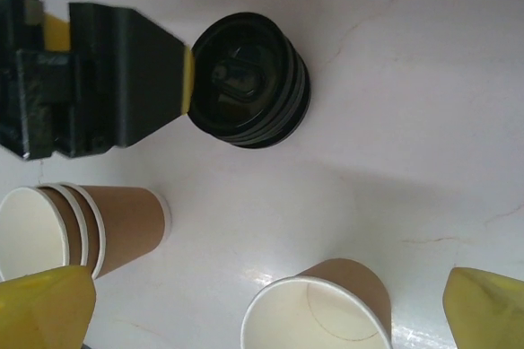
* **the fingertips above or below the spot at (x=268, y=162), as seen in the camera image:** below
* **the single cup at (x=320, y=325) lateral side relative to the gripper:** right
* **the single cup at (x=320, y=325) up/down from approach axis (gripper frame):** down 17 cm
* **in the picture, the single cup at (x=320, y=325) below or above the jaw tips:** below
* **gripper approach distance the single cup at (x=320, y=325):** 12 cm
